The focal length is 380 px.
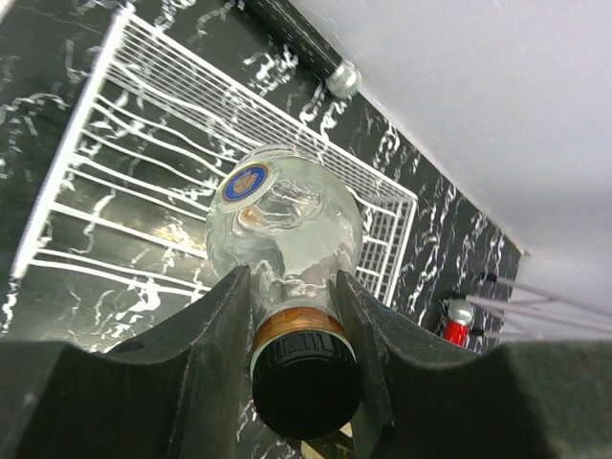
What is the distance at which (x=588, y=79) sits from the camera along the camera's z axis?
1.495 feet

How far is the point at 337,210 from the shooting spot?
0.170 meters

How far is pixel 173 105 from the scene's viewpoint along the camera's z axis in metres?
0.436

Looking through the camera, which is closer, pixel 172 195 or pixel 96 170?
pixel 96 170

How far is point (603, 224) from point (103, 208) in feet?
2.928

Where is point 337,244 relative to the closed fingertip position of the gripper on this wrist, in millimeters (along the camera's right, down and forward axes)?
(18, -13, 12)

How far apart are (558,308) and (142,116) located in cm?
83.0

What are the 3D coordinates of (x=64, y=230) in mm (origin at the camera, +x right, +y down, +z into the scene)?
(-240, -2, 380)

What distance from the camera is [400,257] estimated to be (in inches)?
18.28

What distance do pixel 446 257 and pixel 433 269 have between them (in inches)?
1.87

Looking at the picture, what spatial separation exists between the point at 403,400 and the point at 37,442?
0.045 metres

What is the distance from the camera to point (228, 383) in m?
0.092

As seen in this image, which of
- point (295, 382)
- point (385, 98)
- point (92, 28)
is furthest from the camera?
point (385, 98)

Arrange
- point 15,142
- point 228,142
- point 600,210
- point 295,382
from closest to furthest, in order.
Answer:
point 295,382
point 15,142
point 228,142
point 600,210

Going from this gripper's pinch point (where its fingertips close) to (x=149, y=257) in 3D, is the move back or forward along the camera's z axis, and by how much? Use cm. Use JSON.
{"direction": "forward", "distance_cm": 28.2}

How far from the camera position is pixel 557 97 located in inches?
19.49

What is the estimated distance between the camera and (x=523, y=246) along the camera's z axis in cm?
98.2

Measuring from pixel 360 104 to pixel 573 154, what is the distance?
13.69 inches

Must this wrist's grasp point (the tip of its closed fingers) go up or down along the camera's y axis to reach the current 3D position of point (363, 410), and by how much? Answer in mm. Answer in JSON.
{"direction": "down", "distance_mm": 25}

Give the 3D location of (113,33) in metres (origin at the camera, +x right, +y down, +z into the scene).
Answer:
(-0.137, -0.147, 0.274)

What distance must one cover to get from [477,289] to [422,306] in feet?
0.690

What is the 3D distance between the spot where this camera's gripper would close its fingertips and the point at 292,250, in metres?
0.011

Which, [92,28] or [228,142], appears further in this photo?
[228,142]

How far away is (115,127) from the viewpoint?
40.2cm

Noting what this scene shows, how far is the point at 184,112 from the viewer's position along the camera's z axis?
44.4 cm

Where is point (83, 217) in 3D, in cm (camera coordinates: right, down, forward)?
(-22.6, -1.6, 39.0)
